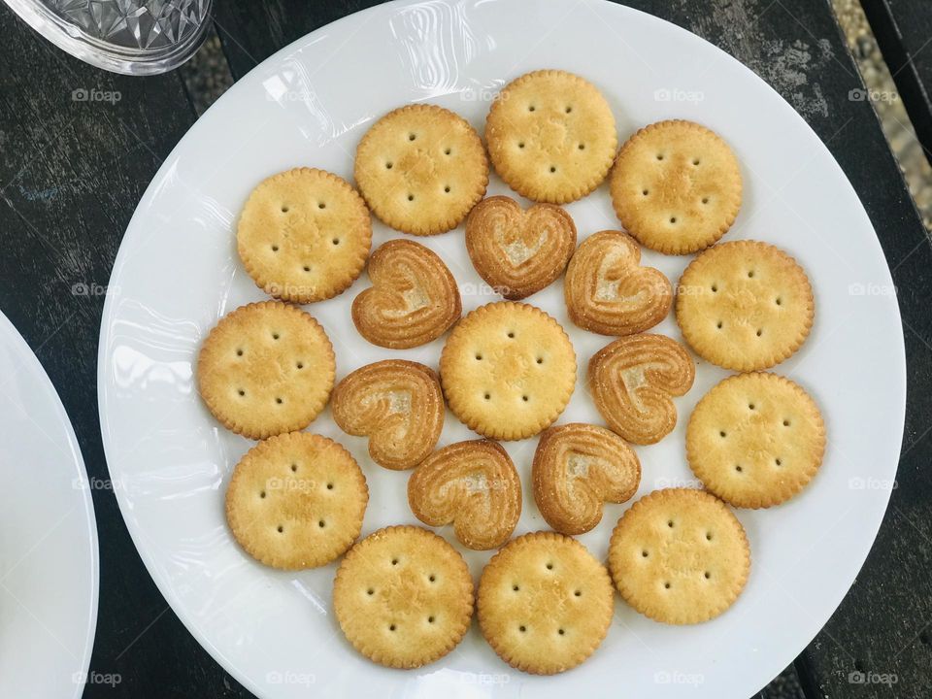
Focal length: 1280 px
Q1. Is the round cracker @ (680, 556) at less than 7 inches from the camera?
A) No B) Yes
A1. A

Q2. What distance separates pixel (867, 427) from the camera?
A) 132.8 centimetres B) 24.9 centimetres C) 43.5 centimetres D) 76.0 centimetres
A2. C

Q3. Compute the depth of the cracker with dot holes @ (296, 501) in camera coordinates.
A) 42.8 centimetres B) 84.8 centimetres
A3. A

